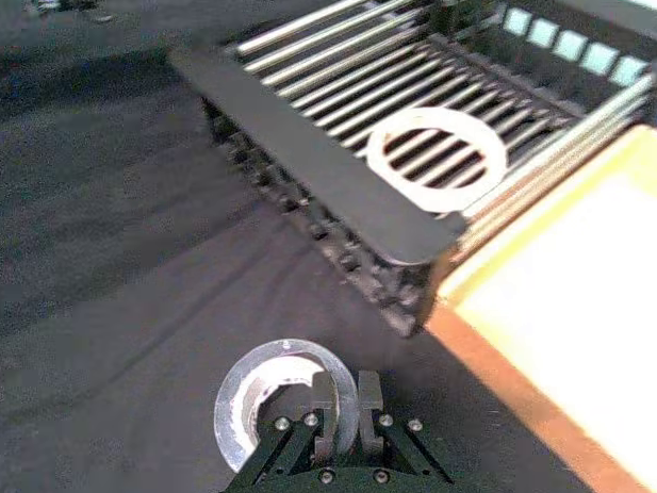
1. Okay, the spot at pixel (647, 393) versus the spot at pixel (403, 64): which one's closer to the camera?
1: the spot at pixel (647, 393)
2: the spot at pixel (403, 64)
1
2. Please tell me whether the spot at pixel (263, 94) or the spot at pixel (334, 482) is farther from the camera.
1: the spot at pixel (263, 94)
2: the spot at pixel (334, 482)
1
3. distance the spot at pixel (263, 94) and the spot at pixel (548, 274)
1: 197 mm
2: 122 mm
1
4. Kindly provide the distance between the spot at pixel (403, 64) and the spot at pixel (647, 393).
1: 569 mm
2: 305 mm
2
5. Is the spot at pixel (525, 306) nearer than 200 mm to the camera or not?
1: No
2: Yes
1
6. Where along the depth axis is the spot at pixel (548, 274), counting from the camera?
1: 159 mm
2: 251 mm
3: 101 mm
2
7. Range to the spot at pixel (15, 108)?
1: 620 mm
2: 246 mm
3: 390 mm
3
8. Distance of the spot at pixel (15, 108) relative to the spot at pixel (525, 306)?
1: 461 mm
2: 287 mm
1
